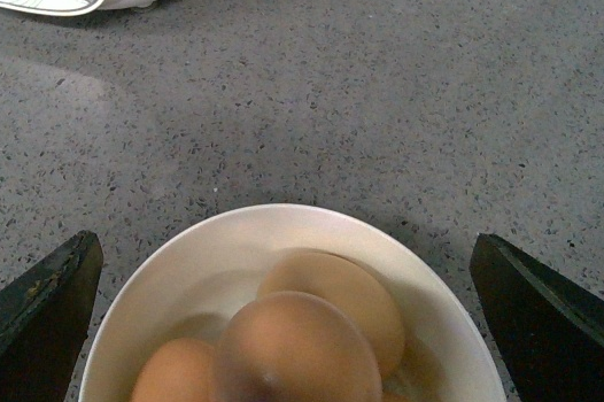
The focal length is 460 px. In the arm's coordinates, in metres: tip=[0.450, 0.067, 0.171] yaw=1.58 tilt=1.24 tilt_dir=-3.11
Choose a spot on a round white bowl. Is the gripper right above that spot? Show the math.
Round white bowl: at (207, 272)
Spot straight below the gripper: (270, 367)
Error right in the picture ≈ -0.022 m
Error up in the picture ≈ 0.021 m
Picture right, in the arm's axes = (cos(yaw), sin(yaw)) = (cos(1.58), sin(1.58)) = (-0.009, 1.000)
Picture up, in the arm's axes = (-sin(yaw), cos(yaw)) = (-1.000, -0.009)
Move = error right · picture right + error up · picture up = -0.022 · (-0.009, 1.000) + 0.021 · (-1.000, -0.009) = (-0.021, -0.022) m
Goal = tip + move = (0.450, 0.067) + (-0.021, -0.022) = (0.429, 0.045) m
Distance to move = √((-0.021)² + (-0.022)²) = 0.030 m
Lined up (within 0.02 m)? 0.030 ≥ 0.02, so no
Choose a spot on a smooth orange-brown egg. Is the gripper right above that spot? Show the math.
Smooth orange-brown egg: at (326, 276)
Spot straight below the gripper: (270, 367)
Error right in the picture ≈ 0.018 m
Error up in the picture ≈ 0.015 m
Picture right, in the arm's axes = (cos(yaw), sin(yaw)) = (cos(1.58), sin(1.58)) = (-0.009, 1.000)
Picture up, in the arm's axes = (-sin(yaw), cos(yaw)) = (-1.000, -0.009)
Move = error right · picture right + error up · picture up = 0.018 · (-0.009, 1.000) + 0.015 · (-1.000, -0.009) = (-0.015, 0.018) m
Goal = tip + move = (0.450, 0.067) + (-0.015, 0.018) = (0.435, 0.085) m
Distance to move = √((-0.015)² + 0.018²) = 0.023 m
Lined up (within 0.02 m)? 0.023 ≥ 0.02, so no
